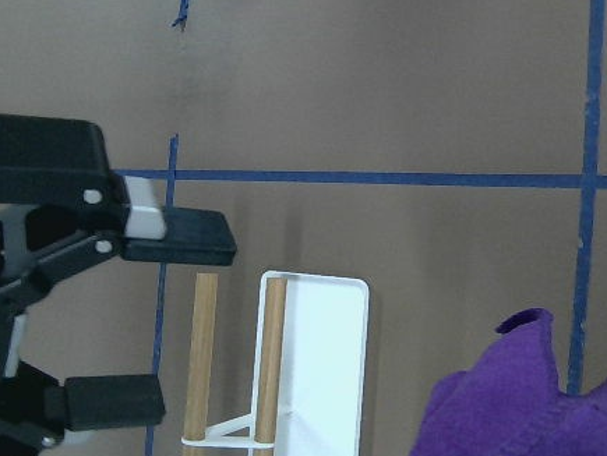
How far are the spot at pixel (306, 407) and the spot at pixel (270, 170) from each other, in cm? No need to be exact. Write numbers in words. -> Twenty-two centimetres
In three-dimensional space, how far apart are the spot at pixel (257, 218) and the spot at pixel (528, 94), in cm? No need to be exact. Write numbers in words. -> Twenty-seven centimetres
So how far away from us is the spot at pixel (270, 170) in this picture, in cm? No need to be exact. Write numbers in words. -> Sixty-one centimetres
